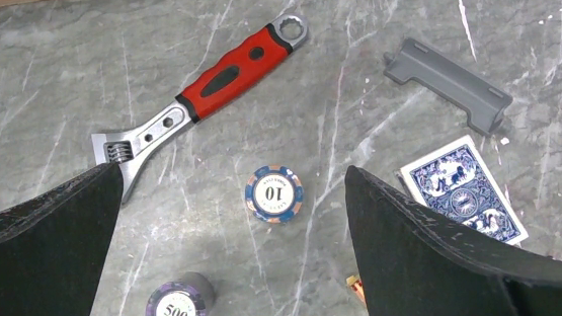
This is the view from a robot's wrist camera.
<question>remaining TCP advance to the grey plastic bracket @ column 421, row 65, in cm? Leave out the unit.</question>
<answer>20.4</answer>
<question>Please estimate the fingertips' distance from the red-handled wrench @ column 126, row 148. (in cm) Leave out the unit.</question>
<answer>24.2</answer>
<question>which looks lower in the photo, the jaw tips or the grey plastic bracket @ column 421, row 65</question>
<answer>the jaw tips</answer>
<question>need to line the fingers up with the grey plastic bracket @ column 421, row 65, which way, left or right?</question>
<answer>right</answer>
